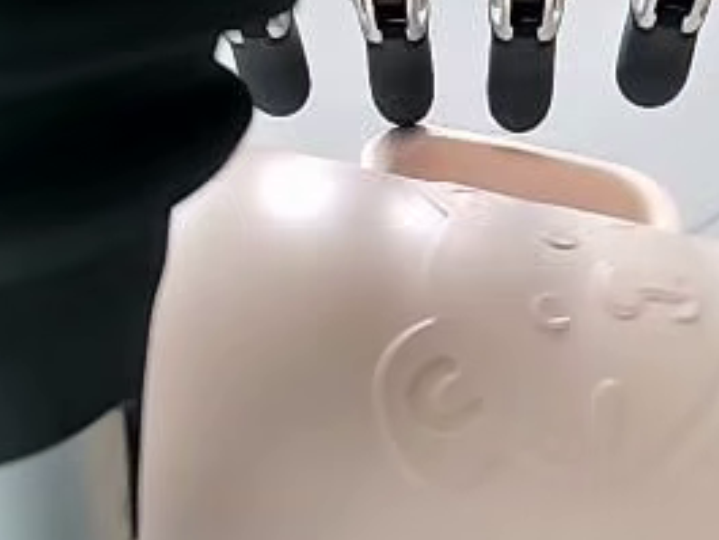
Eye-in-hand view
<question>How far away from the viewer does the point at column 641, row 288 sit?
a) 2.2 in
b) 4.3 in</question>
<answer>b</answer>
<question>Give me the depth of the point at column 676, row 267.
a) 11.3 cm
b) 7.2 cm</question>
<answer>a</answer>
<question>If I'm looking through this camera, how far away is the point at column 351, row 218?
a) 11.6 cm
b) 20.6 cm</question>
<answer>a</answer>
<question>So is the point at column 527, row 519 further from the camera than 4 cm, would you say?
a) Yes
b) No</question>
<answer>a</answer>
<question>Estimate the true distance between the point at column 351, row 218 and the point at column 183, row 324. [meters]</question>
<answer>0.026 m.</answer>
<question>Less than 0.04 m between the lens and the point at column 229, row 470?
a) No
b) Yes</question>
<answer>a</answer>
